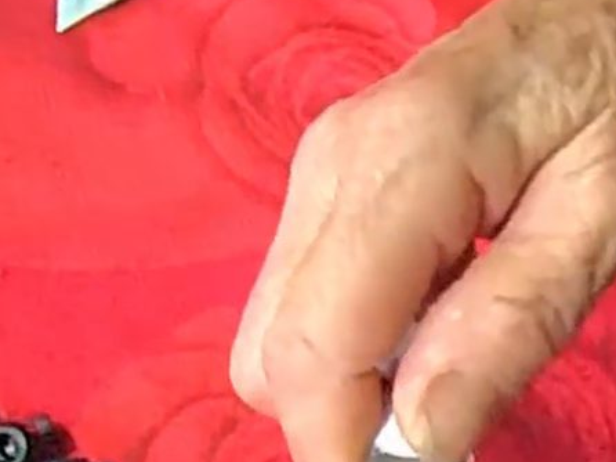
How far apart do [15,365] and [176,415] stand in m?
0.045

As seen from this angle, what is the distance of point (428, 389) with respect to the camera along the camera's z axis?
16.4 centimetres

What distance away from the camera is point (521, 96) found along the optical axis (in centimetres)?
17.3

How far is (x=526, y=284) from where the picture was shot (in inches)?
6.58

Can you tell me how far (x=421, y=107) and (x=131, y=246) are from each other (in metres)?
0.136

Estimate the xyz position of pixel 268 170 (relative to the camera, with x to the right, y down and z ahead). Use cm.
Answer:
(-1.1, -1.7, 28.7)

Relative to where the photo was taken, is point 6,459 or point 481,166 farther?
point 6,459

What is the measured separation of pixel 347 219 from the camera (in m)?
0.168

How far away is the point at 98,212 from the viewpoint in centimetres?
28.8

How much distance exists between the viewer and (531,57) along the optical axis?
0.179m

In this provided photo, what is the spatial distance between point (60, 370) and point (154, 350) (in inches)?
0.96

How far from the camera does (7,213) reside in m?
0.290

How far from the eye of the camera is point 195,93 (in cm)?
29.8

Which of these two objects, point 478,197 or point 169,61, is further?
point 169,61

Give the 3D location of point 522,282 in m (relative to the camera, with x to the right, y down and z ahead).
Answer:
(0.035, 0.009, 0.168)

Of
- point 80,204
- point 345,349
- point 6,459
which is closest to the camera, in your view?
point 345,349

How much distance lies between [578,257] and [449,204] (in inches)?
0.93

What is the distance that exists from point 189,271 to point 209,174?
1.08 inches

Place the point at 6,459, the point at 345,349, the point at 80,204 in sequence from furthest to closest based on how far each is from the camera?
the point at 80,204 → the point at 6,459 → the point at 345,349

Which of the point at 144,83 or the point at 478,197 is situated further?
the point at 144,83

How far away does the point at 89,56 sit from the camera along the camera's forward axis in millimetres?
307

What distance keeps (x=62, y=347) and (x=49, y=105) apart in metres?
0.070

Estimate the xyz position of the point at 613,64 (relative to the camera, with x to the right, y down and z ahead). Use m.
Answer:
(0.055, -0.030, 0.178)
